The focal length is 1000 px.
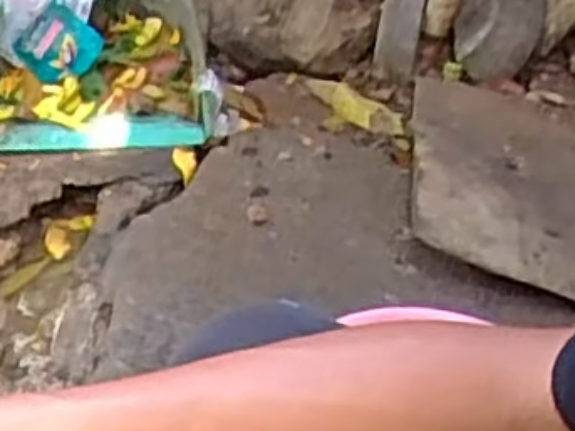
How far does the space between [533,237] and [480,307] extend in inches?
3.92

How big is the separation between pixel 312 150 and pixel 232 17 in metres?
0.283

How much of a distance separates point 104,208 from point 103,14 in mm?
330

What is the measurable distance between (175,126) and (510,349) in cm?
86.4

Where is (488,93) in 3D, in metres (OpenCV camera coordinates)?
(0.255, -0.158, 1.339)

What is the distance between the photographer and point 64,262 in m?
1.126

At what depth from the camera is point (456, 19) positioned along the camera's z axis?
136.3cm

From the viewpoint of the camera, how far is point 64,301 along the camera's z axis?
106.3cm

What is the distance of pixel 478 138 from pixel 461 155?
55 millimetres

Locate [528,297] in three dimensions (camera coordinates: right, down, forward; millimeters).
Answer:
(248, 86, 1091)

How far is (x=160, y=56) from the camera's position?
50.50 inches

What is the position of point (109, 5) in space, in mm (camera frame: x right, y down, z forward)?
(-237, -279, 1314)

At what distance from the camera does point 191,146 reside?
1.204 m

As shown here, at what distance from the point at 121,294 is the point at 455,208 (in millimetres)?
372

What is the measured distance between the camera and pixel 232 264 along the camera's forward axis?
1071mm

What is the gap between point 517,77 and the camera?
1372 mm

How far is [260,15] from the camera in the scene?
1363mm

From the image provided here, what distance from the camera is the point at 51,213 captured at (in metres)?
1.169
